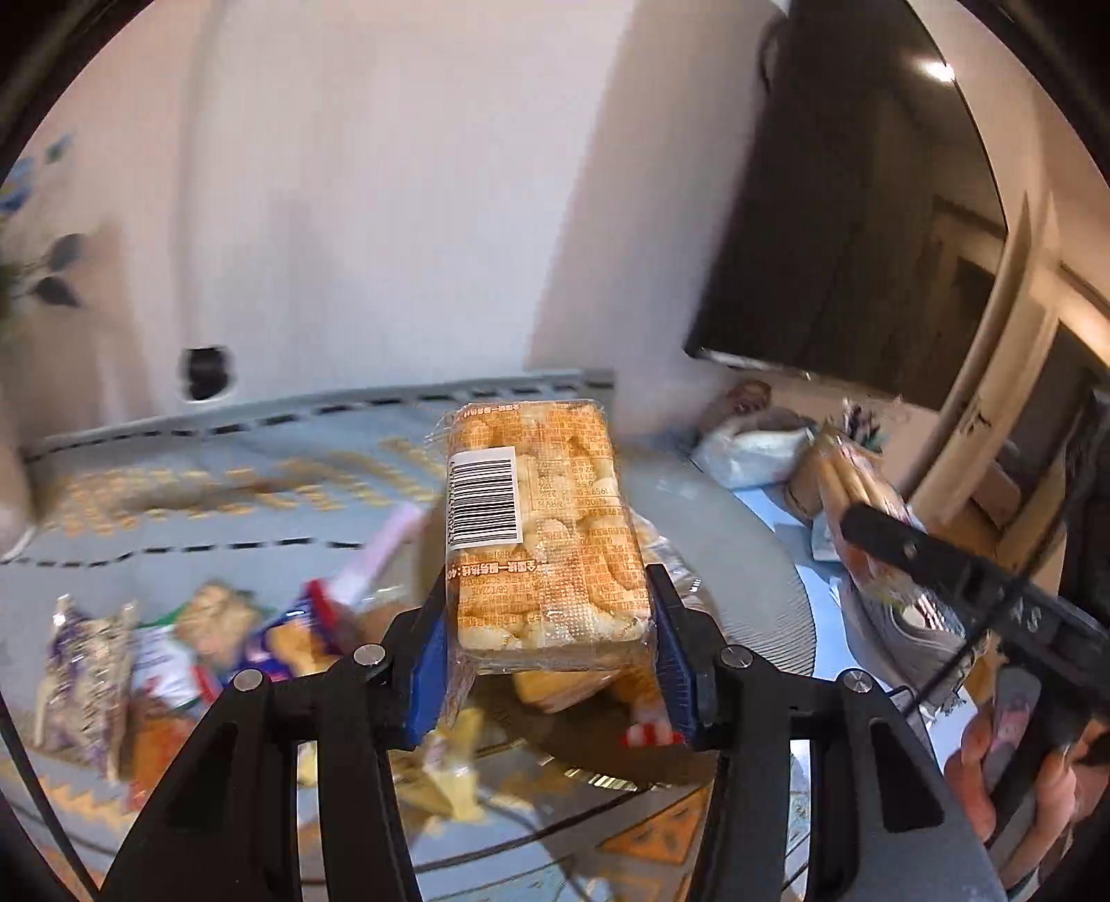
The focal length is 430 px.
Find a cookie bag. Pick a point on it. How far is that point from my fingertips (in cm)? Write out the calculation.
Where the fingertips would meet: at (549, 575), depth ~ 13.1 cm
Cookie bag: at (545, 565), depth ~ 9.9 cm
Ahead = object depth - fingertip depth = 9.9 - 13.1 = -3.2 cm
Right of the fingertips ~ -0.1 cm
Down from the fingertips ~ -1.1 cm
Straight-line distance = sqrt(ahead**2 + right**2 + down**2) = sqrt((-3.2)**2 + (-0.1)**2 + (-1.1)**2) = 3.4 cm
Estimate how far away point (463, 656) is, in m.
0.089
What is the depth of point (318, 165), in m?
0.211
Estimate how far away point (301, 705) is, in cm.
6.3
